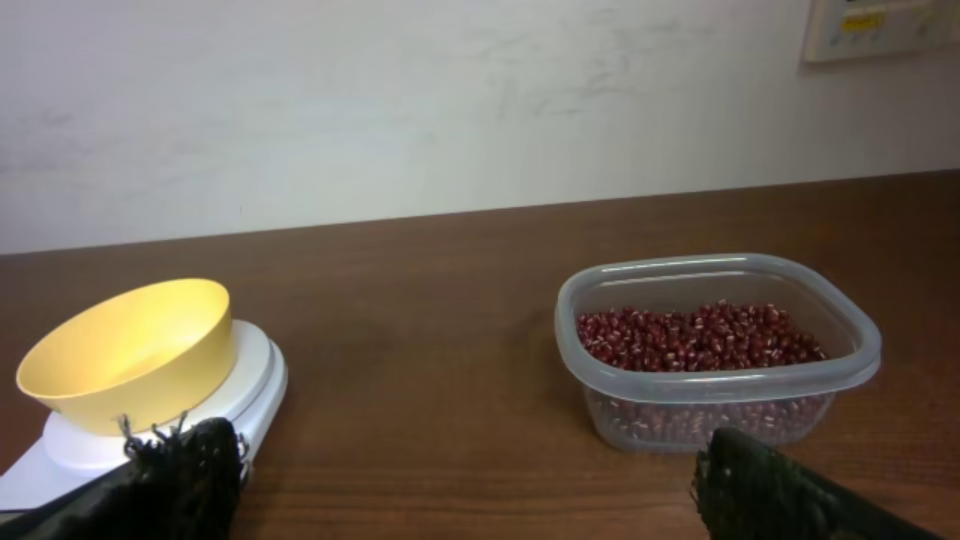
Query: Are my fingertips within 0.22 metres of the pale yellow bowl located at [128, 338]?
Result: No.
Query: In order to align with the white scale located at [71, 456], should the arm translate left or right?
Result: Left for the white scale located at [71, 456].
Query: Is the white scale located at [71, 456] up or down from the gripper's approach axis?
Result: Move the gripper down.
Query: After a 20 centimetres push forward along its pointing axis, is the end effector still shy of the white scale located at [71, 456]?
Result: No.
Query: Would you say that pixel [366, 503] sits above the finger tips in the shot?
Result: No.
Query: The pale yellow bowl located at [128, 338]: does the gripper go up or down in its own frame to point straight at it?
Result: You'd move down.
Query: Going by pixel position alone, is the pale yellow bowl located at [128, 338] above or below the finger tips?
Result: In the shot, the pale yellow bowl located at [128, 338] is above the finger tips.
